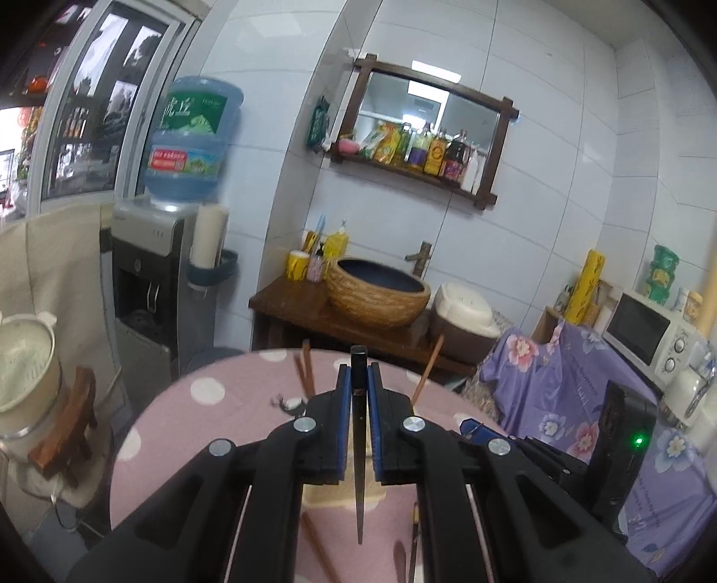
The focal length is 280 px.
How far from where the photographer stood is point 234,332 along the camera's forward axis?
0.991m

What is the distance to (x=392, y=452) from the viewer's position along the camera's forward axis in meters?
0.070

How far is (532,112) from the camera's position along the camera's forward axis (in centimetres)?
90.1

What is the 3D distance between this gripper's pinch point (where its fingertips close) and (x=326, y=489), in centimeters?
26.0

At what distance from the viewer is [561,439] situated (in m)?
0.736

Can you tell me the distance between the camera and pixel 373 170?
1117 mm

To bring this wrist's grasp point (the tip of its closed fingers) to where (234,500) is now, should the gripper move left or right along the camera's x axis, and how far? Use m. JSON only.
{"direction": "left", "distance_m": 0.033}

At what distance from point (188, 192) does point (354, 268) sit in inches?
27.18

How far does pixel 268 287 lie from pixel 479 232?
3.097 ft

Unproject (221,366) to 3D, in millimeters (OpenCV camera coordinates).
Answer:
(-295, 138, 524)

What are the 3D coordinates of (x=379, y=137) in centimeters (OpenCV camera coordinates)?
(8.3, -67.7, 99.2)

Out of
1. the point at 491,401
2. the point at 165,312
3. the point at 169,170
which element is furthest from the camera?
the point at 491,401

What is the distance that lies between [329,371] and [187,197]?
65.2 cm

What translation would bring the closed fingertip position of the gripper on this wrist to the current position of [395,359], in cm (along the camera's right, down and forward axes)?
(11.8, 15.7, 77.0)

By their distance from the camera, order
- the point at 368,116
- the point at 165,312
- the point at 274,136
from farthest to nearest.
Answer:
the point at 368,116, the point at 274,136, the point at 165,312

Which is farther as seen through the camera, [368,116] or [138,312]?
[368,116]

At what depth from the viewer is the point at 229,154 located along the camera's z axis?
0.767m

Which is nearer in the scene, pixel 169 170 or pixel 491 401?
pixel 169 170

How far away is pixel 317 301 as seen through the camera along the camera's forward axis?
992 mm

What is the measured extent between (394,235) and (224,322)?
2.666 feet

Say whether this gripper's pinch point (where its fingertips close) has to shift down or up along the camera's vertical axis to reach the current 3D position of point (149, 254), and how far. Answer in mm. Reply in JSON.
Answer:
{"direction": "up", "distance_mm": 169}

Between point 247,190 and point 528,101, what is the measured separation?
53.21 inches

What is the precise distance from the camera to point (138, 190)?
687 mm

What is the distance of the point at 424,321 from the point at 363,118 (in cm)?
94.3

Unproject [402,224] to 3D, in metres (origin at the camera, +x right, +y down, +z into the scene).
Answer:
(0.192, -0.343, 1.185)

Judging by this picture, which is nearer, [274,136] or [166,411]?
[166,411]

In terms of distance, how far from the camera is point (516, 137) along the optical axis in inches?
38.13
